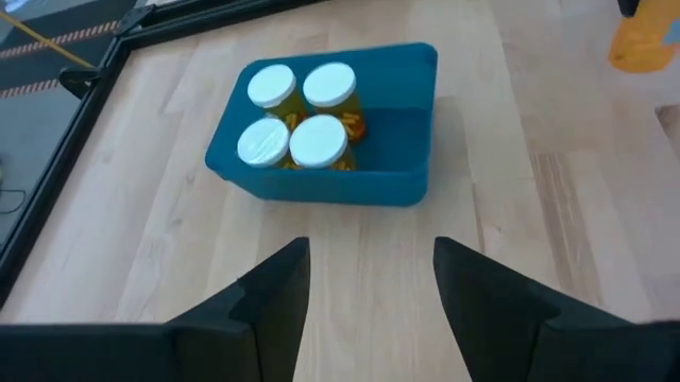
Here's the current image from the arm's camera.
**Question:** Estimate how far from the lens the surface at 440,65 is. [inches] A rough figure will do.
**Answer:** 14 in.

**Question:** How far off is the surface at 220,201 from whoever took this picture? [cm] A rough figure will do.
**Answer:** 35 cm.

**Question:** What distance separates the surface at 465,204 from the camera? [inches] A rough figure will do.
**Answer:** 11 in.

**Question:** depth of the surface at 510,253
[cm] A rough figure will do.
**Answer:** 25 cm.

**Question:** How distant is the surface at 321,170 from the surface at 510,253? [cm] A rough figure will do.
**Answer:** 15 cm.

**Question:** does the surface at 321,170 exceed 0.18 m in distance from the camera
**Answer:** Yes.

